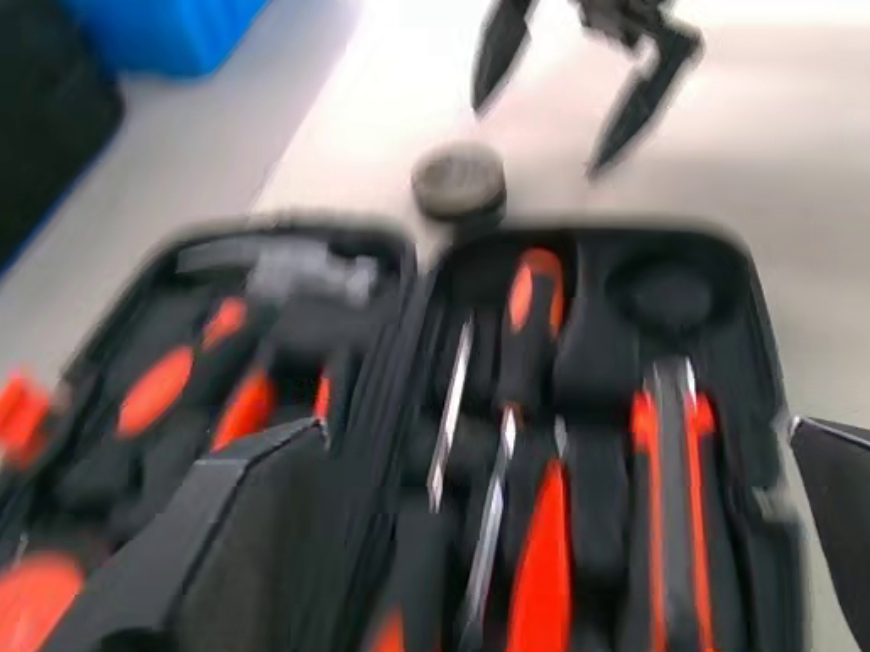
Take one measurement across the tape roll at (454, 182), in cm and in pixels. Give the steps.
Actual size ≈ 5.1 cm
Opposite edges: (412, 188), (504, 176)
Size in pixels = √((504 − 412)² + (188 − 176)²) = 93 px
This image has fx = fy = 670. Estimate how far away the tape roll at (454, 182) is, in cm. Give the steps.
Distance = focal length × actual size / size in pixels = 670 × 5.1 / 93 = 36.7 cm
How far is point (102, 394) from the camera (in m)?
0.278
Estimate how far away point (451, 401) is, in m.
0.260
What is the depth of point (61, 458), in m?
0.257
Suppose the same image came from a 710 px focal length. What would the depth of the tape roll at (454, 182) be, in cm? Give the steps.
Distance = focal length × actual size / size in pixels = 710 × 5.1 / 93 = 38.9 cm
